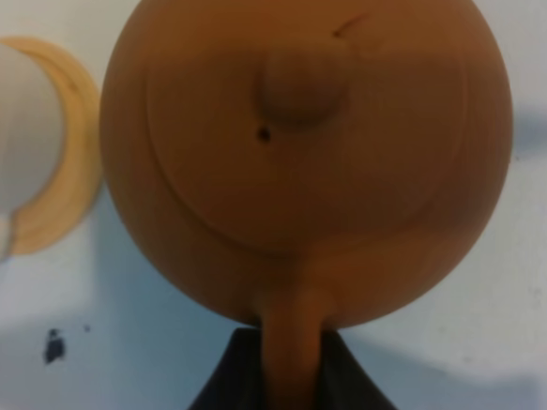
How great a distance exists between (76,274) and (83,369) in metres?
0.03

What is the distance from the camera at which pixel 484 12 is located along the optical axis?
0.15 m

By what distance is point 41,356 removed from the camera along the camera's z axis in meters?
0.19

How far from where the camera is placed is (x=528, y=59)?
0.490ft

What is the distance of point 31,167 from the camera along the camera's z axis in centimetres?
16.9

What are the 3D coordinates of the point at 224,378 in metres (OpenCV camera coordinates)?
(-0.007, 0.025, 0.083)

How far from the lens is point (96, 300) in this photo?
182mm

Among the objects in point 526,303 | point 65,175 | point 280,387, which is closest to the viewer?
point 280,387

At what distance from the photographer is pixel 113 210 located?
179 millimetres

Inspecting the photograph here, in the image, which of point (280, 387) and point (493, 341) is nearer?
point (280, 387)

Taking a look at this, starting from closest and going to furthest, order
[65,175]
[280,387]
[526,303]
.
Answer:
[280,387]
[526,303]
[65,175]

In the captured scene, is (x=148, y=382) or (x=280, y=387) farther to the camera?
(x=148, y=382)

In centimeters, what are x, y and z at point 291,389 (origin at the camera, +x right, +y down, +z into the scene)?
(0.3, 2.9, 9.0)

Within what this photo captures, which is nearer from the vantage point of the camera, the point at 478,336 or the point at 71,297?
the point at 478,336

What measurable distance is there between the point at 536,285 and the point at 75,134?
0.14 metres

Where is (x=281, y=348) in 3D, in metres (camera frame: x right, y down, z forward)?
(0.001, 0.023, 0.091)

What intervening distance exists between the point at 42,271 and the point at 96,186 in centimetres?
3.4

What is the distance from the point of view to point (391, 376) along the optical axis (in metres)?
0.16

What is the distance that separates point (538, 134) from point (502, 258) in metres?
0.03

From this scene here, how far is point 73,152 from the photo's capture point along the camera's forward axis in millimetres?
179

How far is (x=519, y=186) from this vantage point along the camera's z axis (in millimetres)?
151

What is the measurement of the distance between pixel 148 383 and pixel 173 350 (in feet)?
0.04
